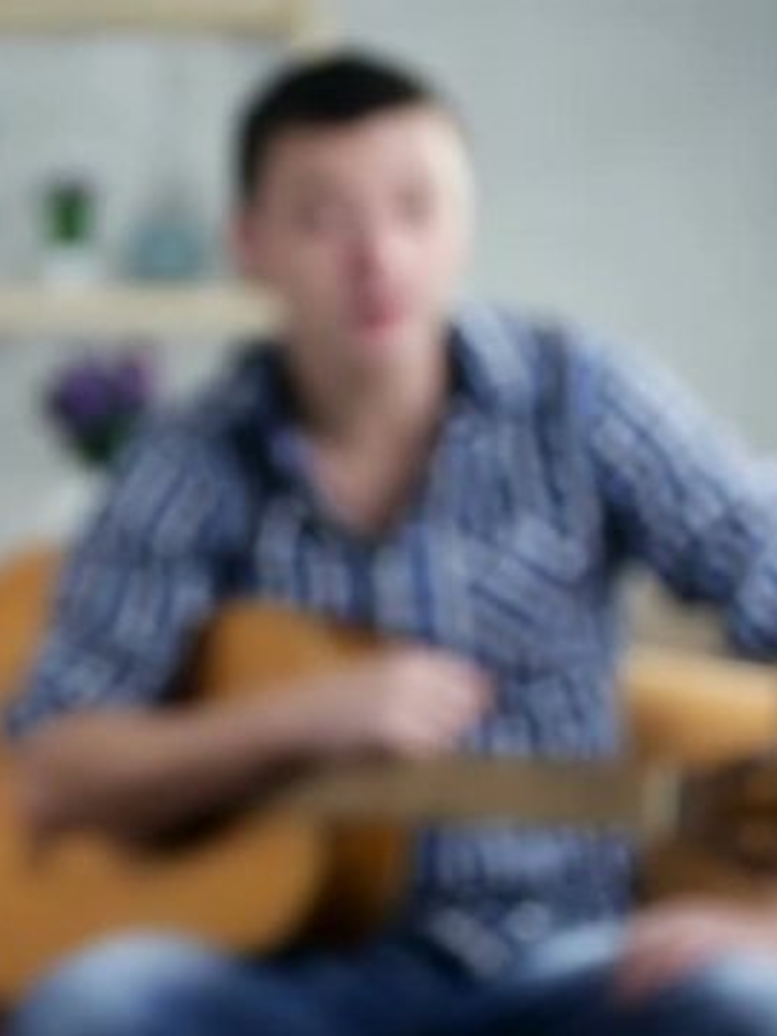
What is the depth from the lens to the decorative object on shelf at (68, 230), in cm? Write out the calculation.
Opposite edges: (72, 173), (72, 286)
Real size parallel to the image plane ≈ 10.9 cm
Size in pixels = 286 - 173 = 113 px
Focal length ≈ 2430 px
Distance = focal length × real size / size in pixels = 2430 × 10.9 / 113 = 234.4 cm
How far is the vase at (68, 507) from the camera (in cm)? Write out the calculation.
Opposite edges: (98, 472), (52, 542)
Real size parallel to the image plane ≈ 8.5 cm
Size in pixels = √((98 - 52)² + (542 - 472)²) = 84 px
Distance = focal length × real size / size in pixels = 2430 × 8.5 / 84 = 245.9 cm
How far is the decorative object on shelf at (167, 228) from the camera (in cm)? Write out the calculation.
Opposite edges: (168, 186), (168, 282)
Real size parallel to the image plane ≈ 9.3 cm
Size in pixels = 282 - 186 = 96 px
Distance = focal length × real size / size in pixels = 2430 × 9.3 / 96 = 235.4 cm
